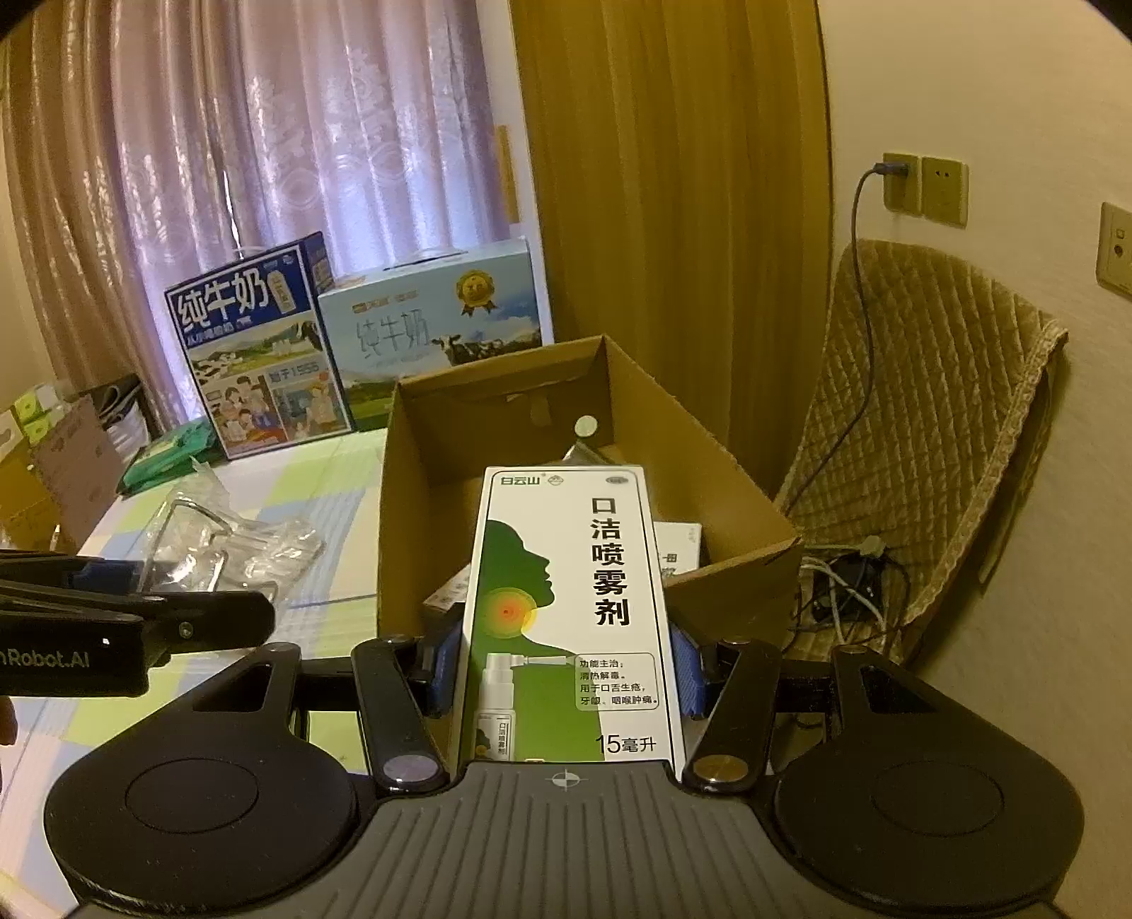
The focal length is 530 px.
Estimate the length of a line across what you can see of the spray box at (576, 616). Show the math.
Real size ≈ 4.9 cm
Edge pixels: (465, 612), (667, 620)
Size in the image = √((667 − 465)² + (620 − 612)²) = 202 px
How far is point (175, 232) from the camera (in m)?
1.191
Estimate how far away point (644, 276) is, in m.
0.768
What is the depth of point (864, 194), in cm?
64.5
